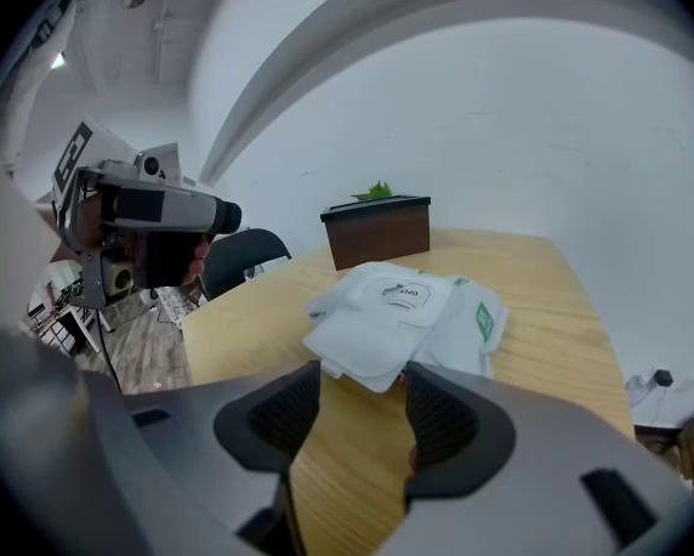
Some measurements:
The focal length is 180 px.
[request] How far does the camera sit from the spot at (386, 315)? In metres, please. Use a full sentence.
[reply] The spot at (386, 315) lies at roughly 0.152m from the camera.
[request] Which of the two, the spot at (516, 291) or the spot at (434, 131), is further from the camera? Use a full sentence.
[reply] Comparing the spot at (516, 291) with the spot at (434, 131), the object at greater depth is the spot at (434, 131).
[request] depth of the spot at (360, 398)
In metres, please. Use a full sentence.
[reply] From the lens, the spot at (360, 398) is about 0.130m away.
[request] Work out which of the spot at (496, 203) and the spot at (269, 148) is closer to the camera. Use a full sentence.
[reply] Of the spot at (496, 203) and the spot at (269, 148), the one in front from the camera's view is the spot at (496, 203).
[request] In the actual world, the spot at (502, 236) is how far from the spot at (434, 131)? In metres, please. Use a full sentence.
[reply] The spot at (434, 131) lies at a distance from the spot at (502, 236) of about 0.330m.
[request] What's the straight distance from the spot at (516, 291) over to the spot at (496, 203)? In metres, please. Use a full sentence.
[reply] The straight-line distance between the spot at (516, 291) and the spot at (496, 203) is 0.311m.
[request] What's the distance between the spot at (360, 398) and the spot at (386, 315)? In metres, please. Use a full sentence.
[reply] The distance from the spot at (360, 398) to the spot at (386, 315) is 0.072m.
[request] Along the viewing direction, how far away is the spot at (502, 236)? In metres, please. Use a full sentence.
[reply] The distance from the camera to the spot at (502, 236) is 0.357m.
